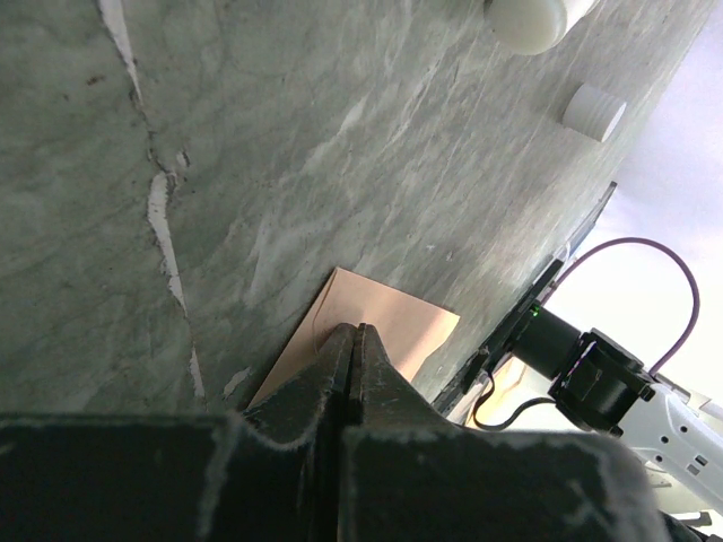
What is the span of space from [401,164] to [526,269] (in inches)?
12.90

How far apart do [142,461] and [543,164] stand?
0.810 feet

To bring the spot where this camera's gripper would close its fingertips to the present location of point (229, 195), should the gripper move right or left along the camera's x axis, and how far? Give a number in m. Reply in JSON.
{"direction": "left", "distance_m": 0.019}

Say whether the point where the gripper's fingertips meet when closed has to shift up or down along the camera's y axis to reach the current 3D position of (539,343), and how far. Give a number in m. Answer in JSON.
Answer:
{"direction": "down", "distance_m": 0.059}

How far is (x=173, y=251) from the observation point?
7.6cm

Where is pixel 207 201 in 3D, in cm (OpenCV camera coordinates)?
(-2.4, -1.1, 7.6)

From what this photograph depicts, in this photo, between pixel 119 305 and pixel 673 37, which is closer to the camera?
pixel 119 305

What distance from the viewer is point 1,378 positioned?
0.06 meters

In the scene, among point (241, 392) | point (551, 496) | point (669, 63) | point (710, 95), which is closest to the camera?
point (551, 496)

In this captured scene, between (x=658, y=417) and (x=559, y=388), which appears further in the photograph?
(x=559, y=388)

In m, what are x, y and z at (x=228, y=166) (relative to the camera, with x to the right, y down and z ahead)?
(-0.020, -0.016, 0.075)

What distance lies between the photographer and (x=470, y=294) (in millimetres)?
282

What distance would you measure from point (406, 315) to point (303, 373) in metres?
0.10

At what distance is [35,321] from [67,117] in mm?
27

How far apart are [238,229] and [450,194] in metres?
0.09

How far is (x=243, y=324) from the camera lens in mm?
104

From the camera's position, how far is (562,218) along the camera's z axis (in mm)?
418

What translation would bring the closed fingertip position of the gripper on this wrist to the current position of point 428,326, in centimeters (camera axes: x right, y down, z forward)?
(3.4, 0.8, 8.5)

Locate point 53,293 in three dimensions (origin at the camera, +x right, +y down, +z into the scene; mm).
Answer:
(-39, 3, 63)

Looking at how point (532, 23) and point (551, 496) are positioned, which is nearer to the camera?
point (551, 496)

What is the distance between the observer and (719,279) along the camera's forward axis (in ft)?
2.13

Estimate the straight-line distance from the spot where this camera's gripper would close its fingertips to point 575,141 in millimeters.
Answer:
205

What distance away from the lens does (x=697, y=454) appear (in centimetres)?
40.1

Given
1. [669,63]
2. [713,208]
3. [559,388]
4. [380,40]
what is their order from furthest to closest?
[713,208] → [559,388] → [669,63] → [380,40]

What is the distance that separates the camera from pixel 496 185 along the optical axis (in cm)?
19.8

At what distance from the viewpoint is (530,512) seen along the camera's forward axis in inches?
1.18
